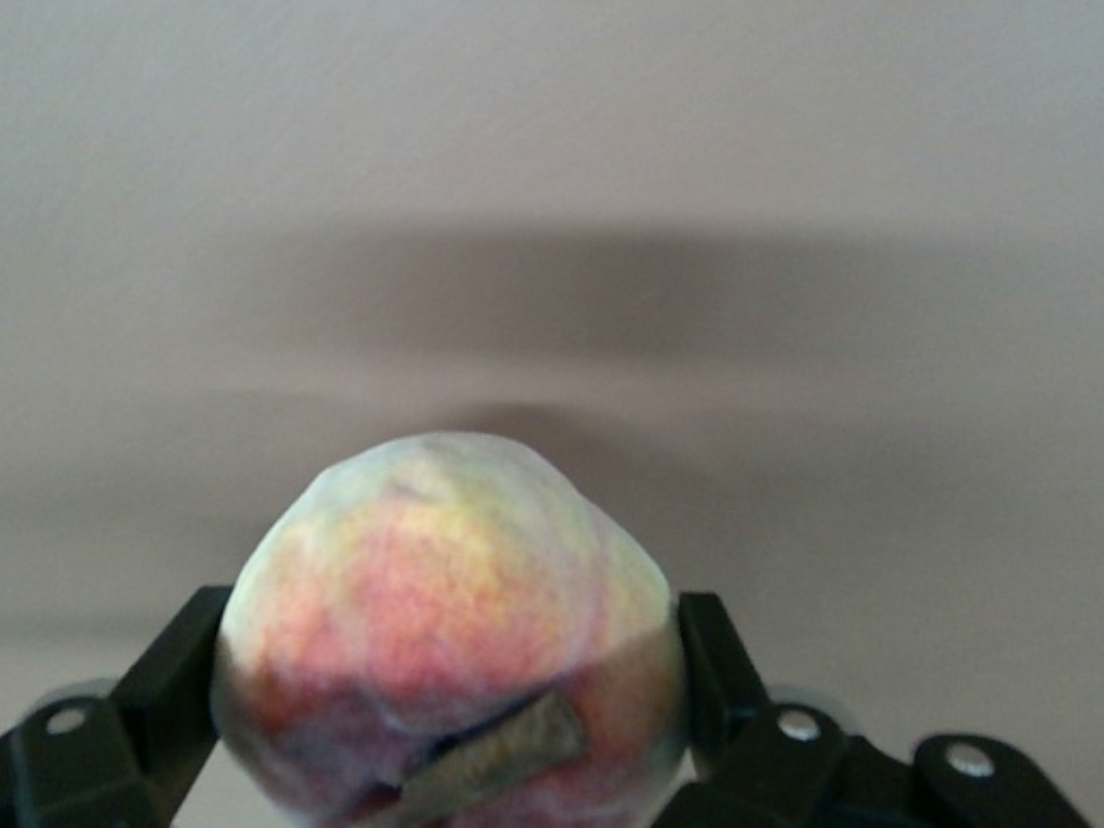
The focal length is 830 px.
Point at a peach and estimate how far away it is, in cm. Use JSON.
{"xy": [440, 582], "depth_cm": 11.6}
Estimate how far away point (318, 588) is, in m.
0.120
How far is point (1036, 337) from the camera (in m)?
0.200
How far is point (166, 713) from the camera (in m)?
0.119
